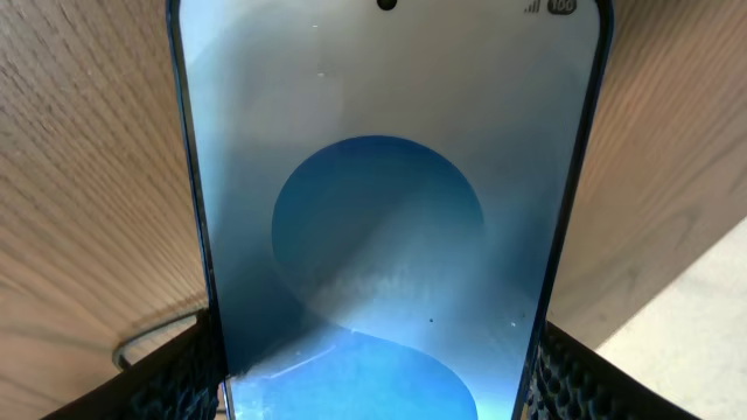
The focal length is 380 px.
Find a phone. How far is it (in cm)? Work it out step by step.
Location: (388, 116)
Opposite edges: (195, 210), (570, 210)
Size in pixels = 570 - 195 = 375 px
Real size ≈ 7.6 cm
Depth = focal length * real size / size in pixels = 380 * 7.6 / 375 = 7.7 cm
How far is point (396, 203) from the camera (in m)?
0.076
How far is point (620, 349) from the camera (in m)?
0.624
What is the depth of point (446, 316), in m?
0.084
